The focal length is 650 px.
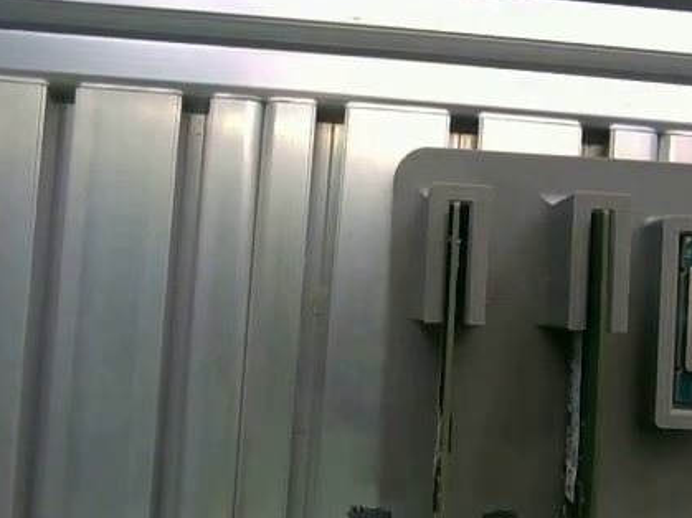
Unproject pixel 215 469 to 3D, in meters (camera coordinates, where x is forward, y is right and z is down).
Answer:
(0.189, -0.037, 0.061)

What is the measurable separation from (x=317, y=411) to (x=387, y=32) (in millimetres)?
115

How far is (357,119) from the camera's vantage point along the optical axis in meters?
0.194

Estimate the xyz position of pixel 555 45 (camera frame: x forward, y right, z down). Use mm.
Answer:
(194, 63, -65)

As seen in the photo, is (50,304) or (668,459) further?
(50,304)

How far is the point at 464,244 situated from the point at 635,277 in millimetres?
53

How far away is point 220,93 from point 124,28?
35 millimetres

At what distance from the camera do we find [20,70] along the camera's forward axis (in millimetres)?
200

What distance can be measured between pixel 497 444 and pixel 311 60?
0.125 metres

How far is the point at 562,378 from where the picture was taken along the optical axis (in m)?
0.178

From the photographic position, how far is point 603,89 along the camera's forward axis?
0.192m

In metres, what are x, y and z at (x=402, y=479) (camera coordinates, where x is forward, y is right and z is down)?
(0.181, 0.016, 0.062)

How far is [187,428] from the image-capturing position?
191 mm

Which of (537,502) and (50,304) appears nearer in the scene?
(537,502)

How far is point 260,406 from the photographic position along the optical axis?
189 millimetres

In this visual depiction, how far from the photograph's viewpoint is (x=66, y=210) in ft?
0.644

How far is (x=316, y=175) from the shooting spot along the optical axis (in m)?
0.198

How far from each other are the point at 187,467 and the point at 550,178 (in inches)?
5.27

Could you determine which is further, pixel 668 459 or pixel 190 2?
pixel 190 2

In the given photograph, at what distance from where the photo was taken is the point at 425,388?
0.597 ft
